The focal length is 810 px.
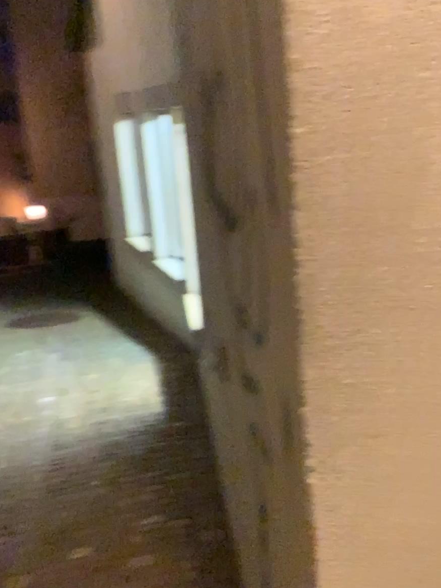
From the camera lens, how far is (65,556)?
271 centimetres

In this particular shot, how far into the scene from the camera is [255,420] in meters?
1.15

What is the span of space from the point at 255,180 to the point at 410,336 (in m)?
0.26

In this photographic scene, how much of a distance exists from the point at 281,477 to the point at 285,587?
14cm

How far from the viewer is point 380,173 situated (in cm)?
82

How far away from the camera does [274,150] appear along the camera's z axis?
0.85 meters

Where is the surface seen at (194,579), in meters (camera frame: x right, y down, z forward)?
(-0.08, 0.87, 2.43)

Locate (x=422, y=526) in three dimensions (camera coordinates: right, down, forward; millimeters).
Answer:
(230, 265, 899)

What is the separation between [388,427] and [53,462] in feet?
9.95

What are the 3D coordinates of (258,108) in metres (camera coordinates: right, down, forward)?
(0.04, -0.20, 0.89)

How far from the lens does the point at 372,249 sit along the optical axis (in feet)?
2.75

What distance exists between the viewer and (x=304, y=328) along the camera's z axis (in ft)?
2.84

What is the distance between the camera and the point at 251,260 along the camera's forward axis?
3.42 ft

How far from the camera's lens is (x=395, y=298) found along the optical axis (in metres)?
0.85

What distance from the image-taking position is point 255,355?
1.07 metres
